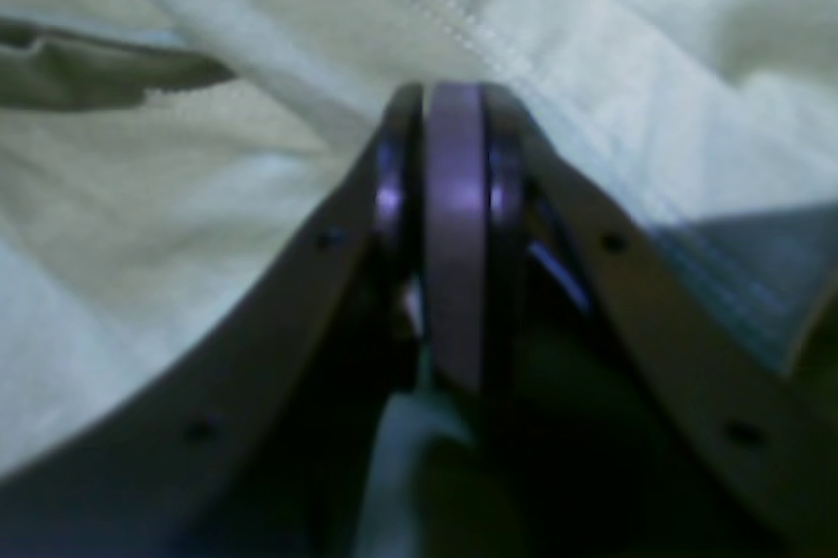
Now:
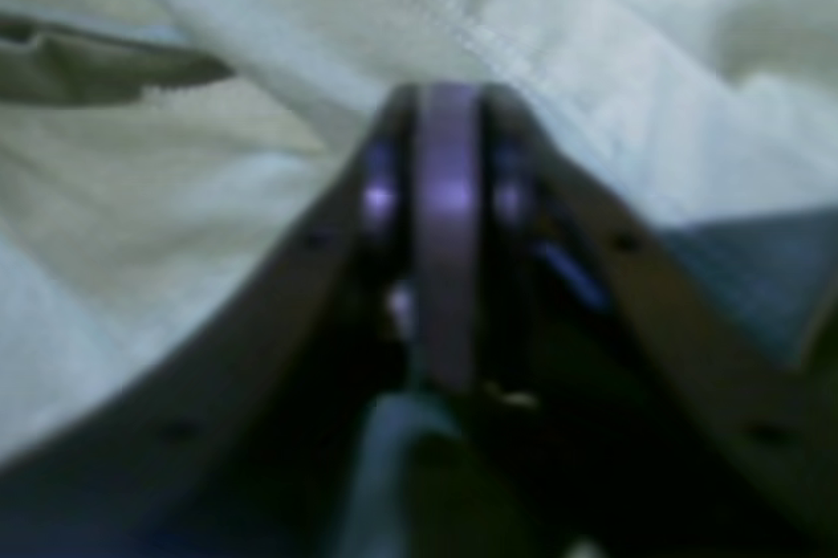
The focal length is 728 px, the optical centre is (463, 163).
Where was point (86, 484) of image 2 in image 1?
on the gripper
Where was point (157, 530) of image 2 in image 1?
on the gripper
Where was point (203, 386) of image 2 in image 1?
on the gripper
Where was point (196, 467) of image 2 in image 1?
on the gripper
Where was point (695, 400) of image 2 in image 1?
on the gripper
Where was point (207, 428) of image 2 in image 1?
on the gripper
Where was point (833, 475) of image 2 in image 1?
on the gripper
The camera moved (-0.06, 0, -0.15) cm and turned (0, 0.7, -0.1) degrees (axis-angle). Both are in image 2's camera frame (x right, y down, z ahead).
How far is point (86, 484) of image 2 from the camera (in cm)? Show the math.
Match in image 1: it moves with the camera, so can't triangulate
Depth by eye ≈ 5.1 cm
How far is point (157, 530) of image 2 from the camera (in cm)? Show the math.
Match in image 1: it moves with the camera, so can't triangulate
Depth by eye ≈ 4.8 cm
